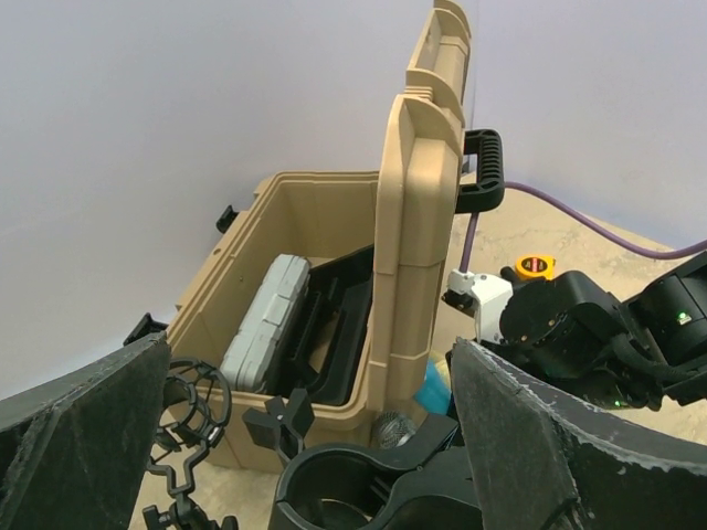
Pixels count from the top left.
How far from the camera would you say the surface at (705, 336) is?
307 millimeters
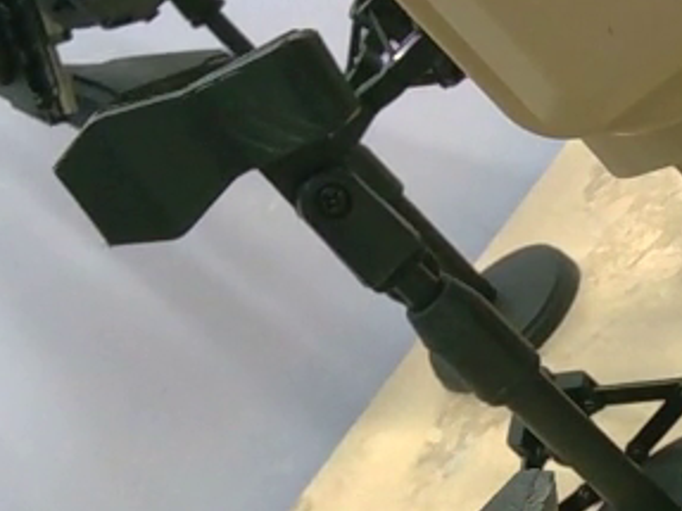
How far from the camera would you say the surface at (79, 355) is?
722 millimeters
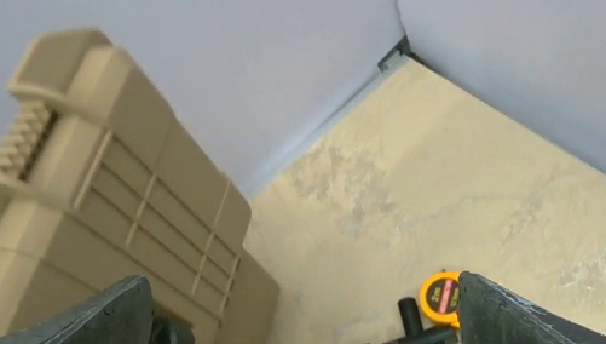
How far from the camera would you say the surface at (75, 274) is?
282 millimeters
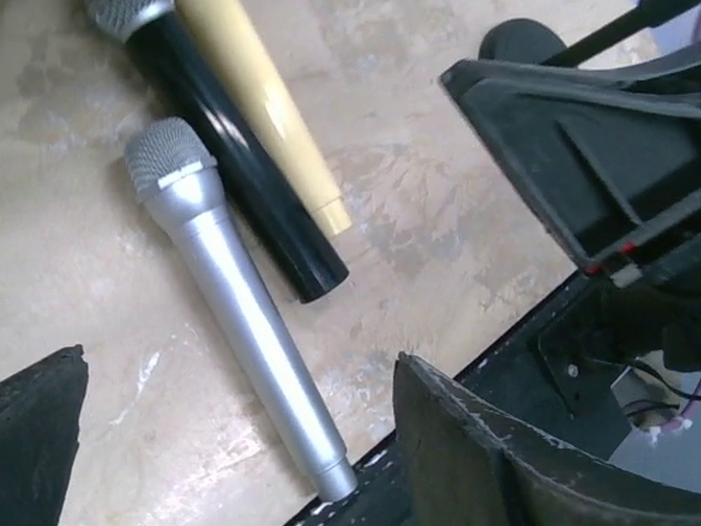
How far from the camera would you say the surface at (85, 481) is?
295 millimeters
